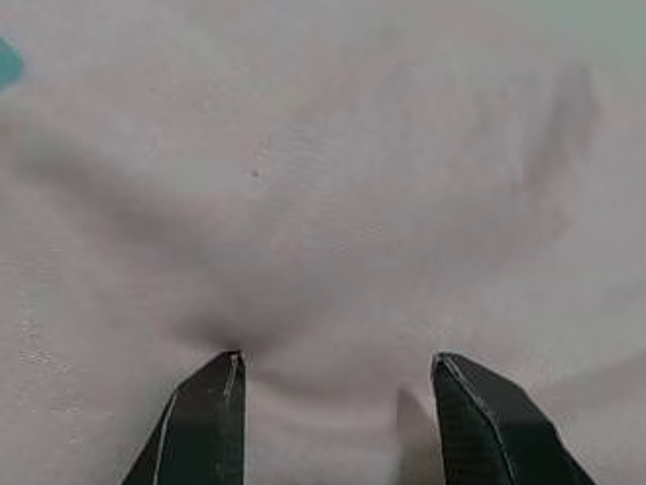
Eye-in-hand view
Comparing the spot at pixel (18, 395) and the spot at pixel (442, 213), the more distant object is the spot at pixel (442, 213).
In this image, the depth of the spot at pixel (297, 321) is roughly 0.113 m.
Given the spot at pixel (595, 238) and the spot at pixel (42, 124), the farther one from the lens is the spot at pixel (595, 238).
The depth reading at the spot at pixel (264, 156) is 0.119 m.
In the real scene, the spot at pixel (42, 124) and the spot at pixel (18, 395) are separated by 0.036 m, point to point.
